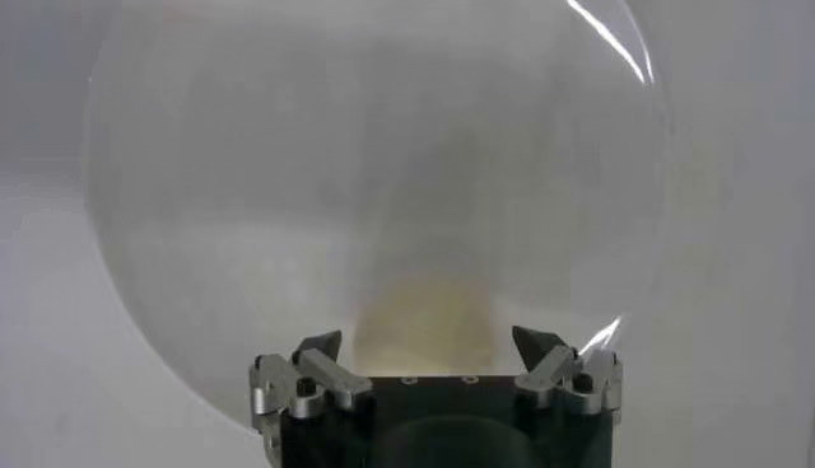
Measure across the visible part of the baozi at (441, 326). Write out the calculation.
Physical size: about 8.2 cm
Edge pixels: (356, 330), (491, 324)
Apparent size = sqrt((491 - 356)^2 + (330 - 324)^2) = 135 px
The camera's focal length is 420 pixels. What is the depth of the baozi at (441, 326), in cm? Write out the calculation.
Distance = focal length * physical size / apparent size = 420 * 8.2 / 135 = 25.5 cm
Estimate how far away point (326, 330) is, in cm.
24.2
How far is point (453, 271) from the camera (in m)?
0.25
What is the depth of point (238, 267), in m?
0.23
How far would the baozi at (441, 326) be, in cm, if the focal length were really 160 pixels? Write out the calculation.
Distance = focal length * physical size / apparent size = 160 * 8.2 / 135 = 9.7 cm
